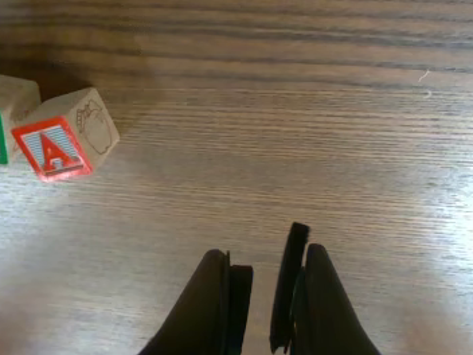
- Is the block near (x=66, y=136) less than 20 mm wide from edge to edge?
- no
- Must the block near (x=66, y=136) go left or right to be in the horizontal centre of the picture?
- right
